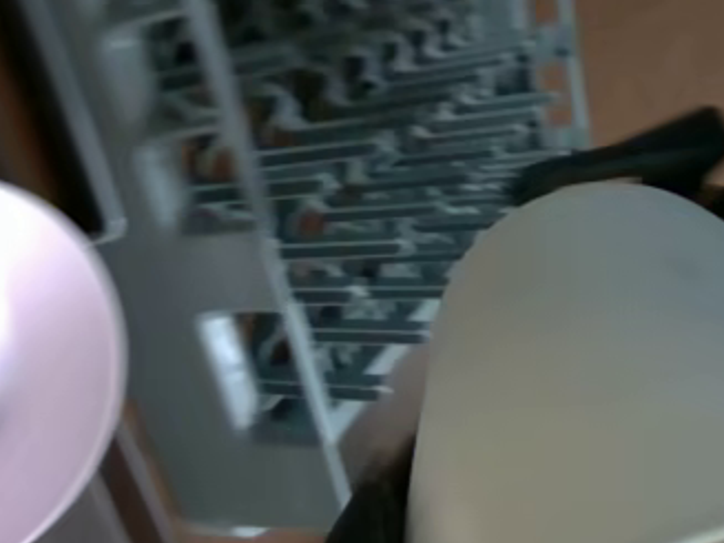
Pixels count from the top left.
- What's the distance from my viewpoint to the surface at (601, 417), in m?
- 0.066 metres
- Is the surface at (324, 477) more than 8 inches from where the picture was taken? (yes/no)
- Yes
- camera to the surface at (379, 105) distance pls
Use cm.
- 50.6 centimetres
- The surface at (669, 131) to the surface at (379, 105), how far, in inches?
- 11.6 inches
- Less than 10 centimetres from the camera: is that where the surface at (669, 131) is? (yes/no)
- No
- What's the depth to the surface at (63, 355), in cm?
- 26.6 centimetres
